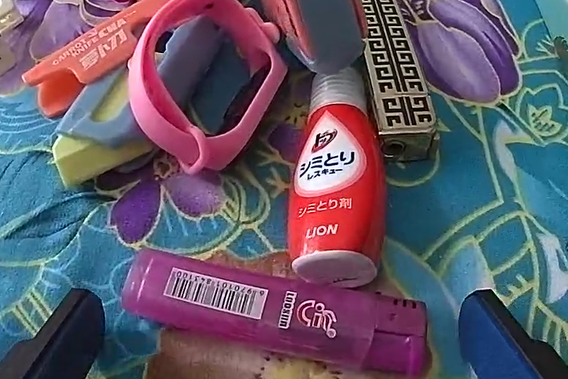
<question>Someone behind the camera is looking at the purple lighter at pixel 273,313. Which way should they turn their head to see the patterned metal lighter at pixel 397,70, right or left?</question>
<answer>Right.</answer>
<question>Calling sorted(objects, key=lambda o: o.y) on pixel coordinates with y pointing down, which is last, the red LION bottle at pixel 335,186 or the purple lighter at pixel 273,313?</question>
<answer>The purple lighter.</answer>
<question>Tapping the patterned metal lighter at pixel 397,70 on its right edge sends it which way, toward the centre or away from the centre of the image?</question>
<answer>Toward the centre.</answer>
